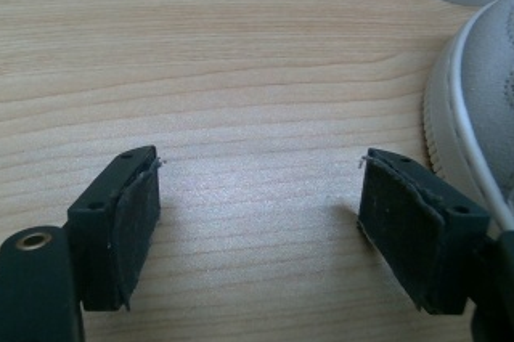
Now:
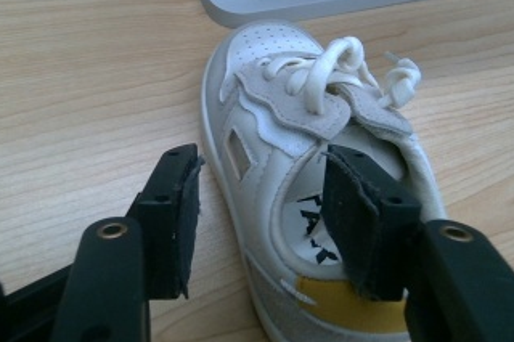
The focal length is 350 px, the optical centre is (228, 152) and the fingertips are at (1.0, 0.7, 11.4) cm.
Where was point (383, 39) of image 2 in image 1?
out of view
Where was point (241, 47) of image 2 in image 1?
out of view
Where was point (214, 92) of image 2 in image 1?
[495, 84]
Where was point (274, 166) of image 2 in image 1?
out of view
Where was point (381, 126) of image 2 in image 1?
out of view
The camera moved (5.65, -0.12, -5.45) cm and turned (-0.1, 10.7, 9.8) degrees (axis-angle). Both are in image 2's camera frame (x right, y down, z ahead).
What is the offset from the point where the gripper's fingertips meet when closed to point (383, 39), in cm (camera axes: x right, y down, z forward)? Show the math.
Match in image 1: out of view, so can't triangulate
Depth by eye ≈ 23.6 cm
Right of the camera = (x - centre x) × depth / focal length = (383 - 228) × 23.6 / 350 = 10.5 cm
Down from the camera = (y - centre y) × depth / focal length = (39 - 152) × 23.6 / 350 = -7.6 cm
From the fingertips = (right, down, depth) - fingertips = (10.5, -7.6, 23.6) - (1.0, 0.7, 11.4) = (9.5, -8.3, 12.2) cm
Between the fingers? no
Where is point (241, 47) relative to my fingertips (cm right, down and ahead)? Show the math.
Match in image 1: out of view, so can't triangulate
Depth by eye ≈ 16.6 cm
Right of the camera = (x - centre x) × depth / focal length = (241 - 228) × 16.6 / 350 = 0.6 cm
Down from the camera = (y - centre y) × depth / focal length = (47 - 152) × 16.6 / 350 = -5.0 cm
From the fingertips = (right, down, depth) - fingertips = (0.6, -5.0, 16.6) - (1.0, 0.7, 11.4) = (-0.4, -5.7, 5.2) cm
Between the fingers? no
